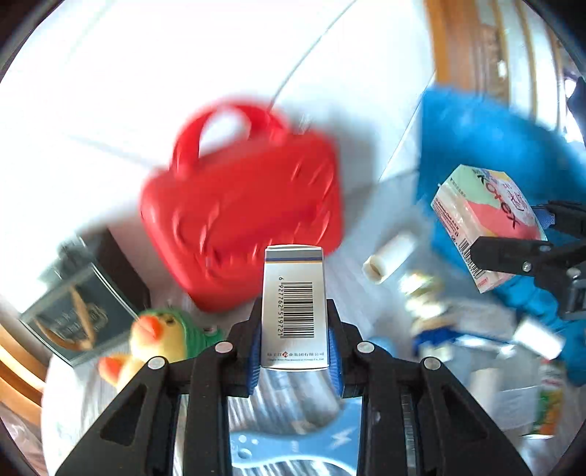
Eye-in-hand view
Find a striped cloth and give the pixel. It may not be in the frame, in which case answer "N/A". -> N/A
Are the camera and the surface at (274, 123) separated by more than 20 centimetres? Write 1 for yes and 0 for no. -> 1
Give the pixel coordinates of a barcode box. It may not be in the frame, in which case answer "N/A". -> (294, 306)
